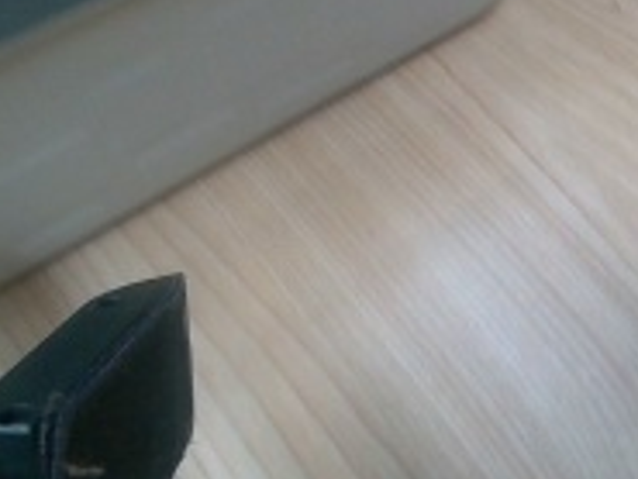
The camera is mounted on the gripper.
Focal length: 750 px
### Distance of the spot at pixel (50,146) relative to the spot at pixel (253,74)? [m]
approx. 0.056 metres

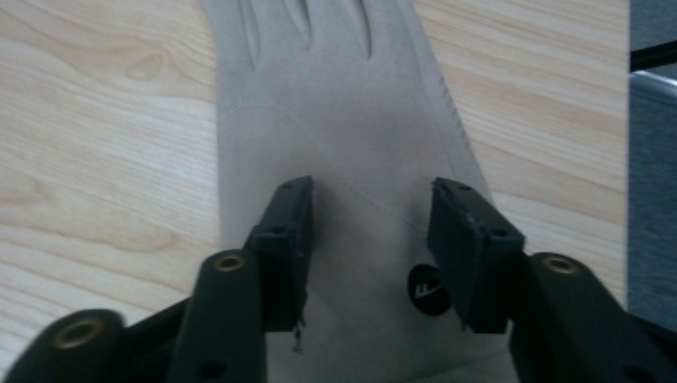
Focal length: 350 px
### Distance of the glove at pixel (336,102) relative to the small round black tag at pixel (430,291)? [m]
approx. 0.065 metres

